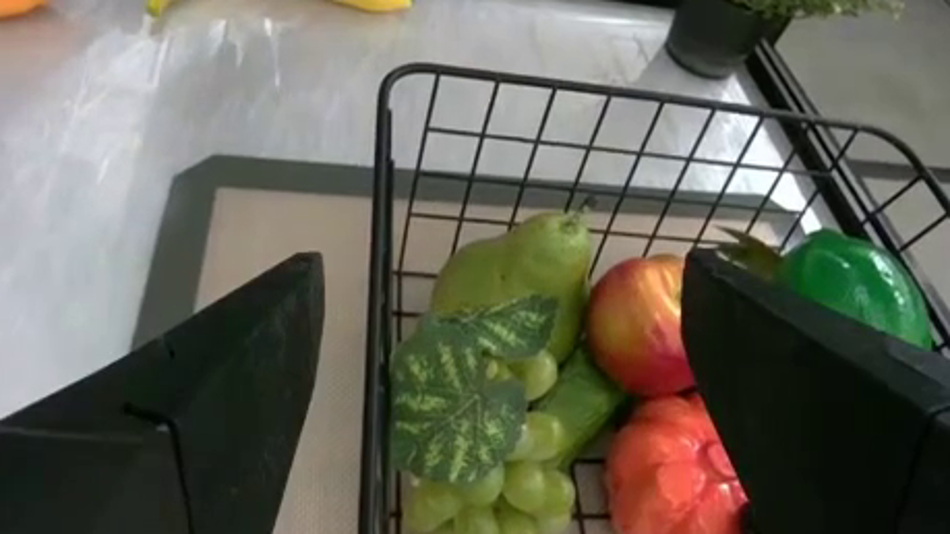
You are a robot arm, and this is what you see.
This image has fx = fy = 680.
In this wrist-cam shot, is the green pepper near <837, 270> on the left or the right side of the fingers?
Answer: right
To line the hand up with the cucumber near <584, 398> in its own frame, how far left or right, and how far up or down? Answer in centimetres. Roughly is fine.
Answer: 5 right; 15 down
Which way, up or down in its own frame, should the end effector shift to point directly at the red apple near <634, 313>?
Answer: down
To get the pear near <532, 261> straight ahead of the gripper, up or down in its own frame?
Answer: down
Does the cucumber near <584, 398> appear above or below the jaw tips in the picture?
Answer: Below
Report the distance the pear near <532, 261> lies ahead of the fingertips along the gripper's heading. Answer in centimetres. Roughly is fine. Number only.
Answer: 17
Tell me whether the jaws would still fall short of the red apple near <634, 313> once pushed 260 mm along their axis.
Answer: No
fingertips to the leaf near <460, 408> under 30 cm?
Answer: Yes
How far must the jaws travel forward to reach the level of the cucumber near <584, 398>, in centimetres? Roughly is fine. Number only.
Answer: 15
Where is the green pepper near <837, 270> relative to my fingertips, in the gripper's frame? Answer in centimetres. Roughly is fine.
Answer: 16 right; 9 down; 17 forward
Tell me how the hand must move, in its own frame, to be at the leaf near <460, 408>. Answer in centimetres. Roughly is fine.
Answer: 1 left; 9 down; 8 forward
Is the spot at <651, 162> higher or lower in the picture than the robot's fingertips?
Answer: Higher
